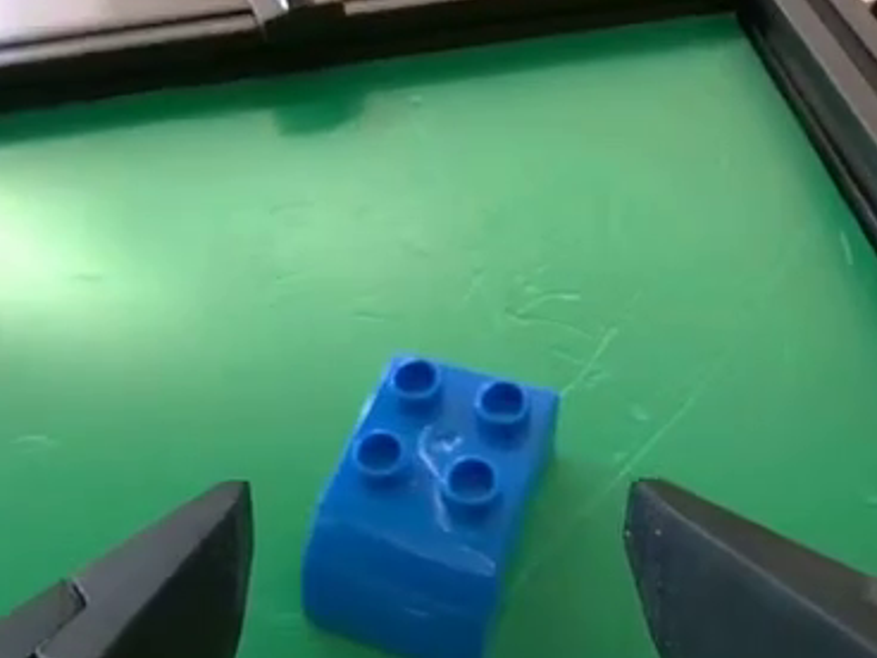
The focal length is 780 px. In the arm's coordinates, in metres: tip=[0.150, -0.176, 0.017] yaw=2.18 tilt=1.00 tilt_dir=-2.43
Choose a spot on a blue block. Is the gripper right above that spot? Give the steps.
Blue block: pixel (434, 513)
Spot straight below the gripper: (469, 568)
Gap right in the image ≈ -0.006 m
Gap up in the image ≈ 0.009 m
Image right, in the arm's axes = (cos(yaw), sin(yaw)) = (cos(2.18), sin(2.18)) = (-0.572, 0.820)
Image up, in the arm's axes = (-sin(yaw), cos(yaw)) = (-0.820, -0.572)
Move = gap right × image right + gap up × image up = -0.006 × (-0.572, 0.820) + 0.009 × (-0.820, -0.572) = (-0.004, -0.010) m
Goal = tip + move = (0.150, -0.176) + (-0.004, -0.010) = (0.146, -0.186) m
Distance to move = √((-0.004)² + (-0.010)²) = 0.011 m
Lined up (within 0.02 m)? 0.011 < 0.02, so yes
